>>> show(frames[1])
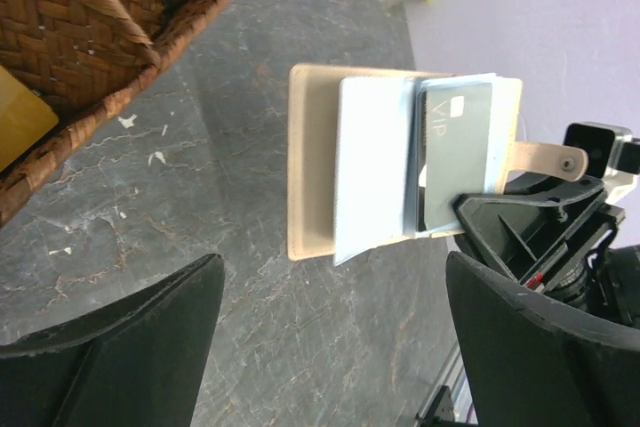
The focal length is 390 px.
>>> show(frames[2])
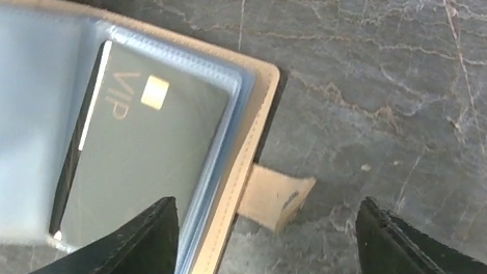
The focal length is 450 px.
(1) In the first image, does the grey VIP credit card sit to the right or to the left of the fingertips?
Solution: Right.
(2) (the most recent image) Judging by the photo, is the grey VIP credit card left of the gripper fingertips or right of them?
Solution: Left.
